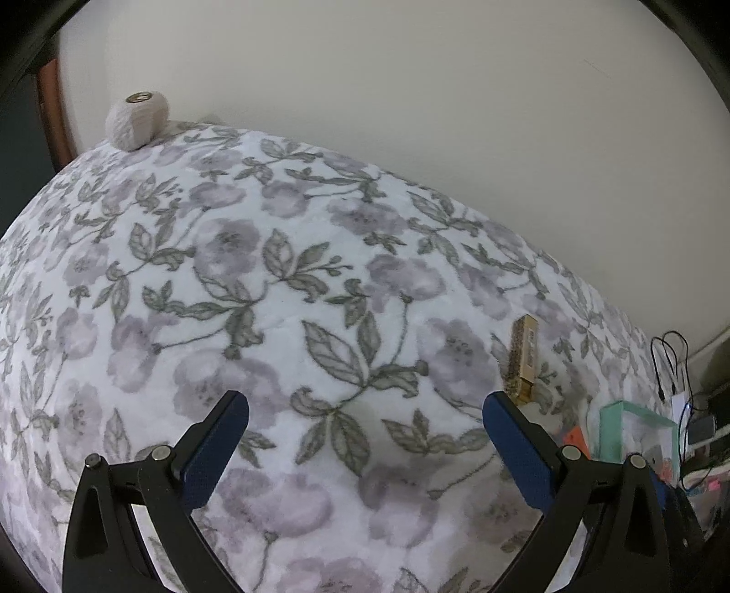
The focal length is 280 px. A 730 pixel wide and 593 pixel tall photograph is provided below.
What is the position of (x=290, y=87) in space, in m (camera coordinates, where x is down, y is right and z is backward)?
(-0.316, -0.102, -0.287)

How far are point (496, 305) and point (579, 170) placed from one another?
0.22 metres

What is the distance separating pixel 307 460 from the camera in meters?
0.15

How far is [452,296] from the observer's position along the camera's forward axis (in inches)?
8.98

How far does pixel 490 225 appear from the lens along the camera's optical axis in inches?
11.69

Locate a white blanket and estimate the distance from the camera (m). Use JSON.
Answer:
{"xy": [283, 319], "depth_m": 0.188}

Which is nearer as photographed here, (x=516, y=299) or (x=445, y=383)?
(x=445, y=383)

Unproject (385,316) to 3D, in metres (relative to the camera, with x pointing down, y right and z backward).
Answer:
(0.002, 0.016, -0.206)

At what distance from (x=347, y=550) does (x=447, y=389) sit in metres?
0.13

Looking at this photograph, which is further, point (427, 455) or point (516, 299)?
point (516, 299)

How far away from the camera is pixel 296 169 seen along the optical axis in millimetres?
280

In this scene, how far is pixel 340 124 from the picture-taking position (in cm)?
31.6

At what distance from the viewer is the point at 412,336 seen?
7.93 inches

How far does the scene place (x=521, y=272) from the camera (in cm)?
26.8

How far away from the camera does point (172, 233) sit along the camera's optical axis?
8.07 inches

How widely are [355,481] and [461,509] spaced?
7.5cm

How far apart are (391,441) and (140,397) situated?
0.17 meters

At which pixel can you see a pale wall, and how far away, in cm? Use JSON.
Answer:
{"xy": [411, 91], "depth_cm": 25.3}

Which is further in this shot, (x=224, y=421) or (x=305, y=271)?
(x=305, y=271)
